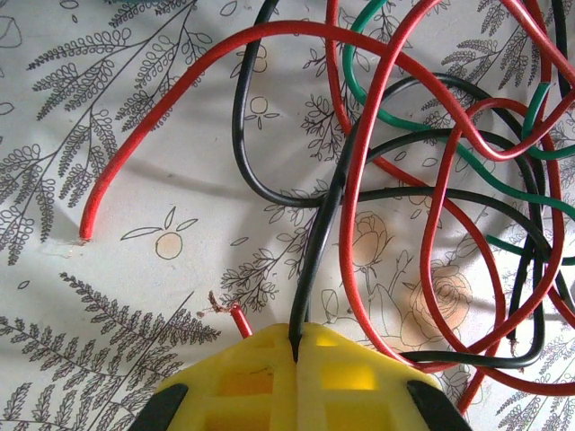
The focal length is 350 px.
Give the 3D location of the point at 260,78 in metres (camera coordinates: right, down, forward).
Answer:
(-0.010, -0.044, 0.111)

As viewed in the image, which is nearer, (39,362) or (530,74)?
(39,362)

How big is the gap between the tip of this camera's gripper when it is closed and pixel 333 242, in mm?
38

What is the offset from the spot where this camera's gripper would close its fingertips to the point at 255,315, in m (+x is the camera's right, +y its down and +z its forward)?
(-0.013, -0.002, 0.020)

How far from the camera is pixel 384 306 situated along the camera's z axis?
0.411 ft

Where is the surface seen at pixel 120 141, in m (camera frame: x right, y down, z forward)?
(-0.050, -0.022, 0.102)

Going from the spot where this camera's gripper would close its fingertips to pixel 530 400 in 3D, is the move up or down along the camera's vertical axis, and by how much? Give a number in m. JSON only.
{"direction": "down", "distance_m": 0.042}

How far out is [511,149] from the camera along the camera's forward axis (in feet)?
0.372

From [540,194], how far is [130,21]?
0.502 ft

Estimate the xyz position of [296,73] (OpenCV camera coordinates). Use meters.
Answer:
(0.002, -0.047, 0.114)

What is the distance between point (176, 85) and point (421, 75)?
6.6 cm

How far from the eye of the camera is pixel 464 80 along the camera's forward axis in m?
0.127

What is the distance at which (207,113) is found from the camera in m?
0.107

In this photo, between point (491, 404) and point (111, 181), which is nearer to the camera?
point (111, 181)

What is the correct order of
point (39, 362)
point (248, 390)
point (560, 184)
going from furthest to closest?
point (560, 184)
point (39, 362)
point (248, 390)

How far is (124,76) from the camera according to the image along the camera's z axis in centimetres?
10.1

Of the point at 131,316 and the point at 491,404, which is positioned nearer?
the point at 131,316

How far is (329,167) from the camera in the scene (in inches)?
4.63

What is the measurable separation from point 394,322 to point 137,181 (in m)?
0.099

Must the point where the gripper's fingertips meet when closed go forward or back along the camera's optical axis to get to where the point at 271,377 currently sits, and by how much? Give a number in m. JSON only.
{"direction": "back", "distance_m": 0.026}

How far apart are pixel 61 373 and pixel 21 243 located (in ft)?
0.130

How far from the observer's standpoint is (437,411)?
5.4 centimetres

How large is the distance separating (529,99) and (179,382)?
6.10 inches

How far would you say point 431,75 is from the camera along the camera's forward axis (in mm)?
88

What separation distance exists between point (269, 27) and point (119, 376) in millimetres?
109

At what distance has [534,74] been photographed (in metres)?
0.136

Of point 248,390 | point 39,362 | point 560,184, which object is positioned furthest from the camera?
point 560,184
